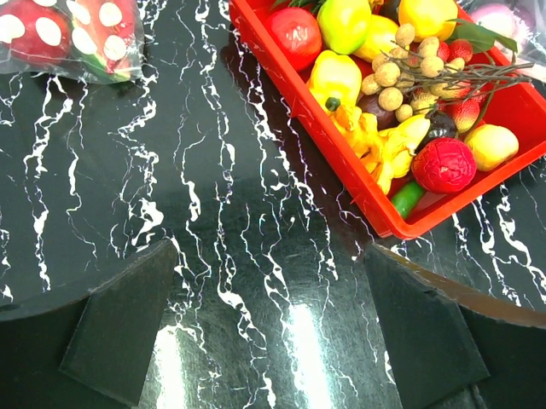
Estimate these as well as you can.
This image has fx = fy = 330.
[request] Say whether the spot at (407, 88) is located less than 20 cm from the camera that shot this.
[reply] No
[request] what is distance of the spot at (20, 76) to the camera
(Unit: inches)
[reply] 17.4 in or so.
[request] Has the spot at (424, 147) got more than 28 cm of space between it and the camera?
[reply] Yes
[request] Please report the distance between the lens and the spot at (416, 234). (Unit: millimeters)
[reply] Roughly 349 mm.
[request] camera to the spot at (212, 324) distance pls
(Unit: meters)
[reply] It's about 0.372 m away.
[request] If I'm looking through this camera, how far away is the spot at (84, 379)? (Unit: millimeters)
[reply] About 81 mm.
